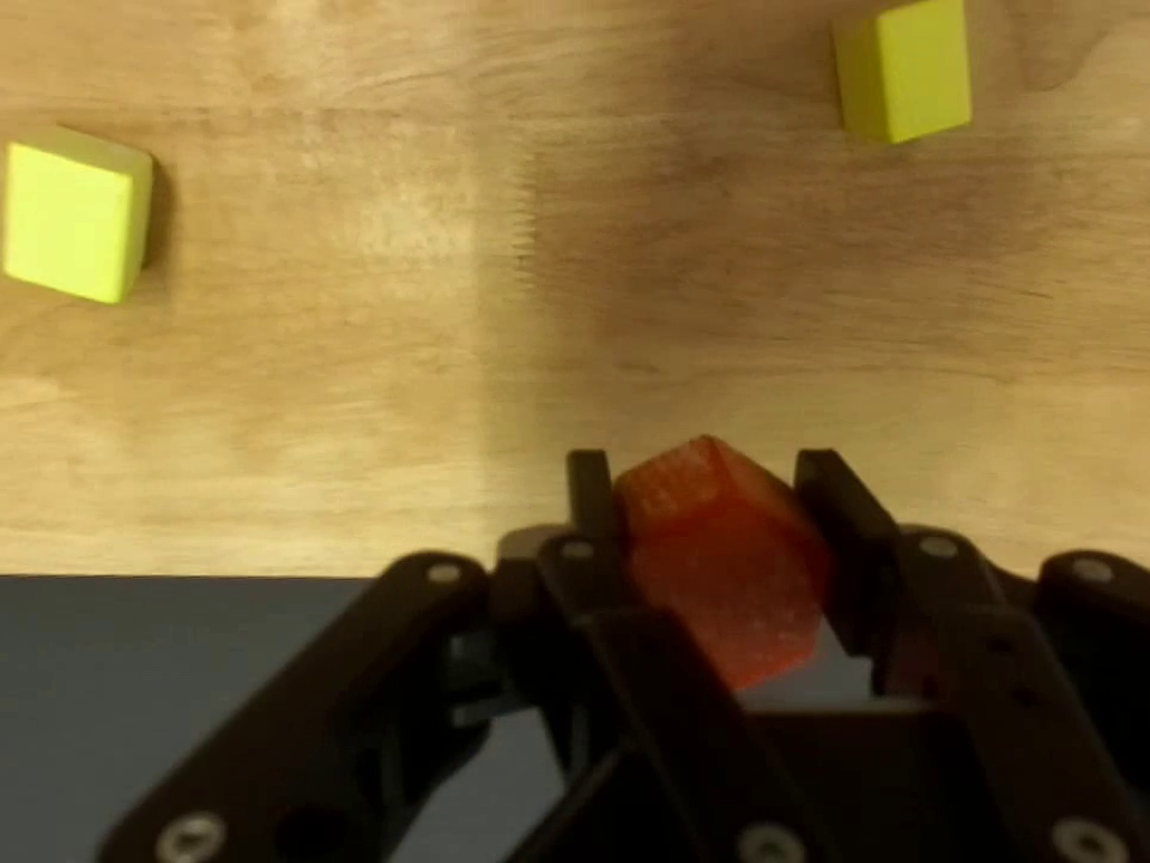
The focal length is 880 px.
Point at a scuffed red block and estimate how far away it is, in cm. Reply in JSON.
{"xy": [728, 580], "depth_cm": 14.5}
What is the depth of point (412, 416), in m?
0.27
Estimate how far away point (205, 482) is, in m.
0.28
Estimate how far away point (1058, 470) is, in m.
0.28
